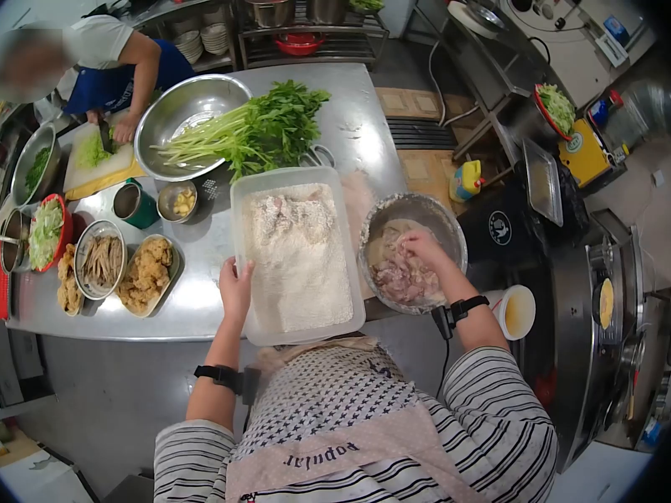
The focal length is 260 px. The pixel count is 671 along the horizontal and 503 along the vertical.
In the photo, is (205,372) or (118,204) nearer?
(205,372)

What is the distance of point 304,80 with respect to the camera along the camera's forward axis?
0.73 m

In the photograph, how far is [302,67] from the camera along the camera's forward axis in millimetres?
734

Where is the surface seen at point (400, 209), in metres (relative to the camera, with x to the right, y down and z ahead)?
(0.166, -0.106, 0.636)

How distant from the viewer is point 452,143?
171.2cm

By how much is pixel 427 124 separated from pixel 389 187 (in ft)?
4.56

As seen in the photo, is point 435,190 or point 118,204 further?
point 435,190

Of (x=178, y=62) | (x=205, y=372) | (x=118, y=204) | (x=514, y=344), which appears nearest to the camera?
(x=205, y=372)

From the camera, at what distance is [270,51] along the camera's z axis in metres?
1.54

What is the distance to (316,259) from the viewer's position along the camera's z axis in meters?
0.59

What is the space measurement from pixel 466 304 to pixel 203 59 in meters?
2.26

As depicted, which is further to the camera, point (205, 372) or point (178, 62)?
point (178, 62)

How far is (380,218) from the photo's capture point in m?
0.62

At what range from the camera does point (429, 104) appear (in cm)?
170.2

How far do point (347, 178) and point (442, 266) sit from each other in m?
0.35

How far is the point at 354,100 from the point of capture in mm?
724

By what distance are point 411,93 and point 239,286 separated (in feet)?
6.43

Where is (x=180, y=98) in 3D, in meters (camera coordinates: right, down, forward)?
(-0.430, -0.433, 0.537)

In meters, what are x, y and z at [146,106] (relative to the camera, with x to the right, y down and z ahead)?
(-0.602, -0.468, 0.566)

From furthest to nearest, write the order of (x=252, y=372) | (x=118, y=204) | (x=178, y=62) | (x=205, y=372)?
(x=178, y=62) → (x=118, y=204) → (x=252, y=372) → (x=205, y=372)

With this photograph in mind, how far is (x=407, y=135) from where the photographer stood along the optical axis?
5.486 ft

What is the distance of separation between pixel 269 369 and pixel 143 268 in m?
0.40

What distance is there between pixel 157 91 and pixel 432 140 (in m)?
1.73
